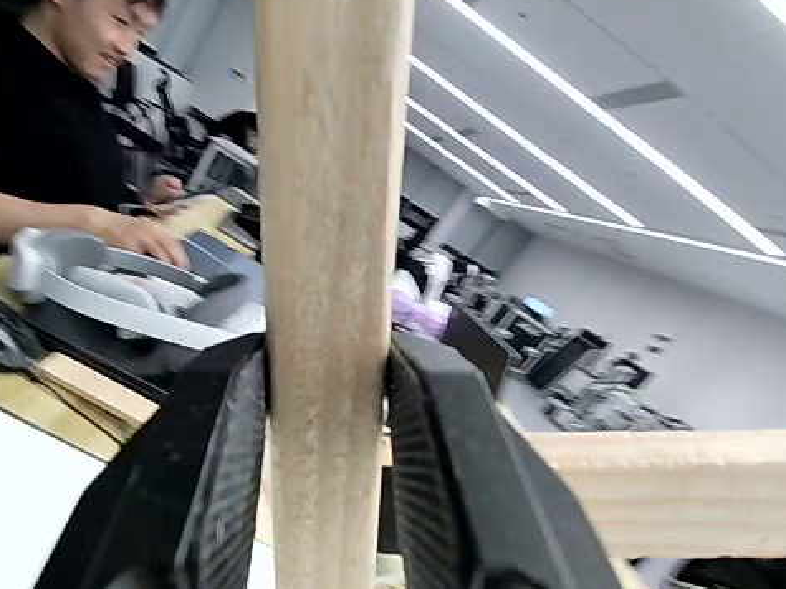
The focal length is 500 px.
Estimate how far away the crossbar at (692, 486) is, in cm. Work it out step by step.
Actual span ≈ 2.9 cm
Endpoints: (692, 433), (694, 555)
Span in the image = √((694 − 692)² + (555 − 433)²) = 122 px
Distance = focal length × actual span / span in the image = 500 × 2.9 / 122 = 11.9 cm
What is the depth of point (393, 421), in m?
0.089
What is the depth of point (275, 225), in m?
0.083
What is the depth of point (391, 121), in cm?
7.8
